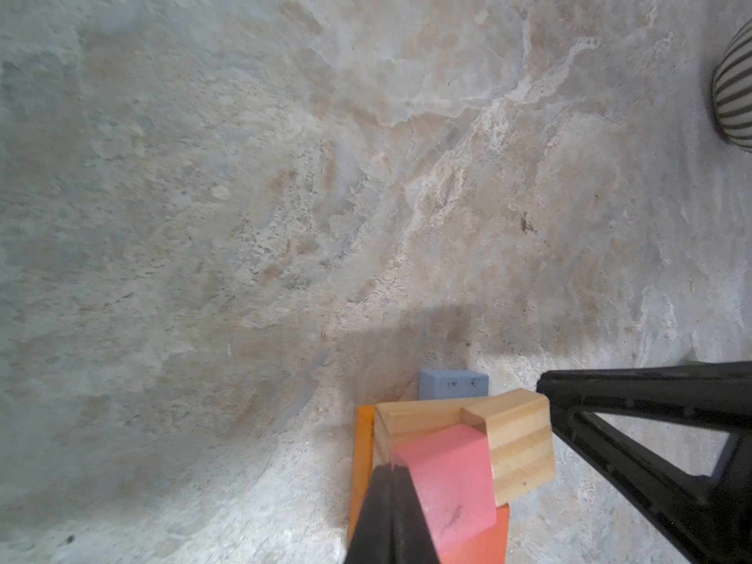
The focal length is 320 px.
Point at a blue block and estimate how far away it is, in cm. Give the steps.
Location: (443, 384)
Endpoints: (419, 384), (488, 384)
Size in the image = 488 - 419 = 69 px
Actual size ≈ 3.1 cm
Distance from the camera = focal length × actual size / size in the image = 320 × 3.1 / 69 = 14.4 cm
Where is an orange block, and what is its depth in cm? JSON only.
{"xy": [362, 463], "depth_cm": 12.5}
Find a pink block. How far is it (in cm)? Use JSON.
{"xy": [446, 461], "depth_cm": 10.0}
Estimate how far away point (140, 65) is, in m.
0.10
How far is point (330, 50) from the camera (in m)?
0.13
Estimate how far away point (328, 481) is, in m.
0.13
